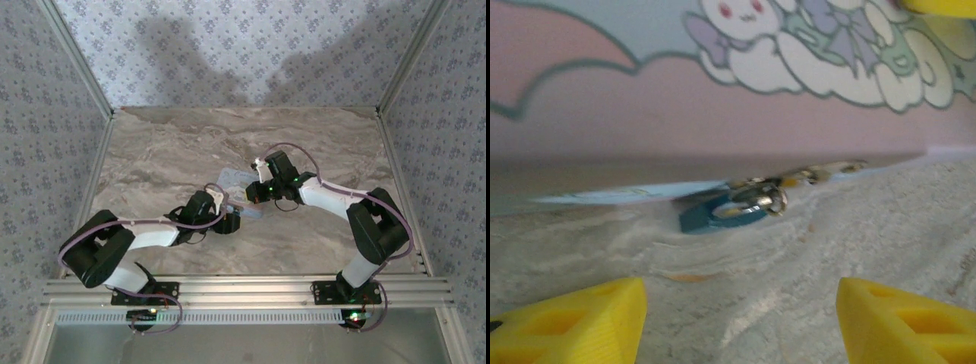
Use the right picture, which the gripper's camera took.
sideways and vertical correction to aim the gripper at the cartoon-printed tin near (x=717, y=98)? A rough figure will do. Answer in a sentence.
The sideways and vertical offset from the gripper's axis to the cartoon-printed tin near (x=717, y=98) is 0.00 m left and 0.06 m up.
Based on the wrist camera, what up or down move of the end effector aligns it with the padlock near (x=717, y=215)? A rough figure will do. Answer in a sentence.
In the wrist view, the vertical jog that puts the tool tip in line with the padlock near (x=717, y=215) is 0.02 m up.
